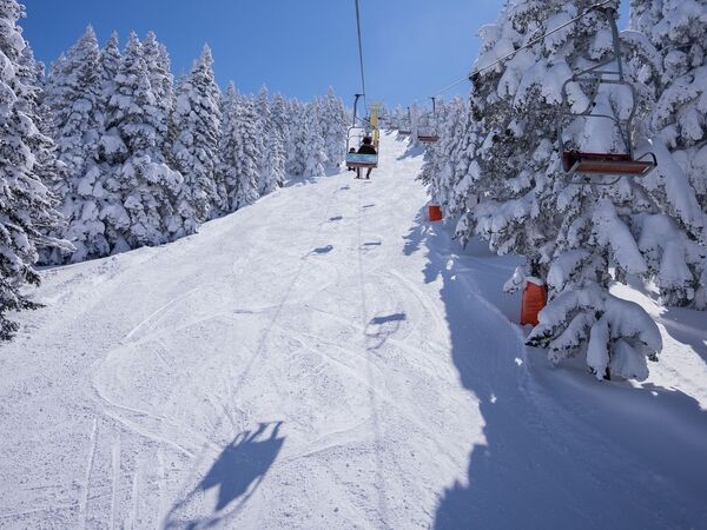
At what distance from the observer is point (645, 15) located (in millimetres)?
17111

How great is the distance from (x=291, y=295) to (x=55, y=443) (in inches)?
349

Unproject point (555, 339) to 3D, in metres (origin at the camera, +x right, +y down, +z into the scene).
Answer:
(4.39, 1.62, 9.33)

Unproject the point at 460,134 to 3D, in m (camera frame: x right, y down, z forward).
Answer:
(6.75, -8.19, 27.48)

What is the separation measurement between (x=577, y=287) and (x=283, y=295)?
390 inches

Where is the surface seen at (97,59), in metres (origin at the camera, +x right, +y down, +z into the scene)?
(-14.99, -12.10, 27.23)

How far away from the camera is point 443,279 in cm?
1755

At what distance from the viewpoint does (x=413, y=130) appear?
26.4m

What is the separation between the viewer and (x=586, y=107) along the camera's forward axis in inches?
376

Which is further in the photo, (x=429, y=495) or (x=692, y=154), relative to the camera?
(x=692, y=154)

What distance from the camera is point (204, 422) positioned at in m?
8.26

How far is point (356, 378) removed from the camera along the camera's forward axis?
9.86 meters

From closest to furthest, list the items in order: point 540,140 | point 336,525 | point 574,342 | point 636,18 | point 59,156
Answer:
point 336,525 < point 574,342 < point 540,140 < point 636,18 < point 59,156

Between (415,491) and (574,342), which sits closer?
(415,491)

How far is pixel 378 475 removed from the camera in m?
6.74

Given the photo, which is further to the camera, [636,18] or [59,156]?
[59,156]

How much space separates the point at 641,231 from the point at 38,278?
14.8 meters

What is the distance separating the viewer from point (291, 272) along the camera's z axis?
1874 centimetres

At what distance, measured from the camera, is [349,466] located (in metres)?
6.95

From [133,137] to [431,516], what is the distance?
2699cm

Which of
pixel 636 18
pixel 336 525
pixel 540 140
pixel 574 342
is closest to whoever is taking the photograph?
pixel 336 525

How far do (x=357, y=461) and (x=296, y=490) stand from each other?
3.59 ft

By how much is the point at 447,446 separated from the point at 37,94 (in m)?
16.2
